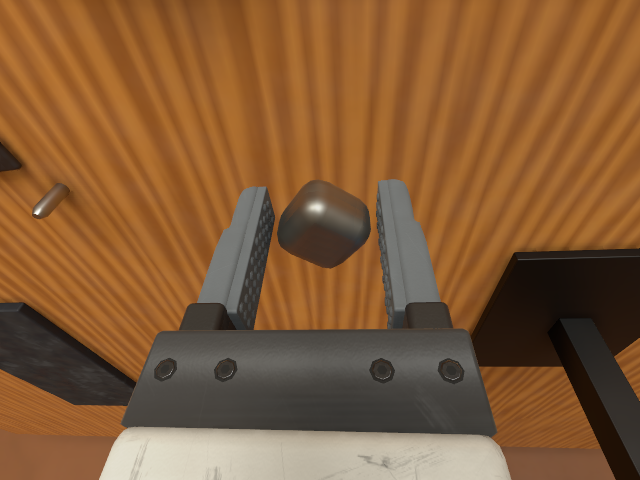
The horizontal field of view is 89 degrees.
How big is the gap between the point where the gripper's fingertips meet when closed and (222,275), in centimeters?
5.2

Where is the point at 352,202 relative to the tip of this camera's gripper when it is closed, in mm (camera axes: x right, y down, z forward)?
(10, 3, -13)

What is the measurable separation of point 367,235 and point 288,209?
3.0cm

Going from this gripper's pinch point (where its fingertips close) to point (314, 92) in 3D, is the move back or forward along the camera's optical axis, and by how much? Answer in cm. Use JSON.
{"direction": "forward", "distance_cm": 16.9}

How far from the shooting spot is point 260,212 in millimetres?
115

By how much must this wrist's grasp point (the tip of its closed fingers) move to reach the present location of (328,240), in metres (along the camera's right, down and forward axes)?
(0.002, 0.016, -0.015)

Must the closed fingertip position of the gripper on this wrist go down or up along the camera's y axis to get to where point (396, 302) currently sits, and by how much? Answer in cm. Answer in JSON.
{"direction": "down", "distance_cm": 3.2}

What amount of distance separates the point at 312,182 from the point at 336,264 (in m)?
0.03

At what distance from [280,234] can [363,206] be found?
0.105ft

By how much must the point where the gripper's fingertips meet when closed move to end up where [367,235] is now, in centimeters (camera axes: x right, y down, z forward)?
(1.6, 1.4, -1.3)

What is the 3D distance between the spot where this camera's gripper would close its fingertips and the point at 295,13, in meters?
0.20

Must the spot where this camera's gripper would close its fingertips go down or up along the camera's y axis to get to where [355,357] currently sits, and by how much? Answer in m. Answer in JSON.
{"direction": "down", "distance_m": 0.040}

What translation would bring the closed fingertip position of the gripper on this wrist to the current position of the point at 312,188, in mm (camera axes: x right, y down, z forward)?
(-4, -2, -17)

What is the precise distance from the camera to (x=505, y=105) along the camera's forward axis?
30.0cm

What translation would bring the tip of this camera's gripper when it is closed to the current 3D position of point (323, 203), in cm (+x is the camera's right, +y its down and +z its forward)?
(0.0, 0.4, -2.0)

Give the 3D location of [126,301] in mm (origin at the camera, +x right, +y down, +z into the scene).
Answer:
(-346, 110, 584)

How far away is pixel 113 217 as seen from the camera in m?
0.43

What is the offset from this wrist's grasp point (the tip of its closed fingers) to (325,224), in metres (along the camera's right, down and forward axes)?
(0.000, 0.011, -0.020)

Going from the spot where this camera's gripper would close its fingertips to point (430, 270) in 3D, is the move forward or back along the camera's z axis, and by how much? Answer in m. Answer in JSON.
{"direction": "back", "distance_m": 0.039}

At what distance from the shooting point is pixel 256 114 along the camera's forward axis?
316 millimetres
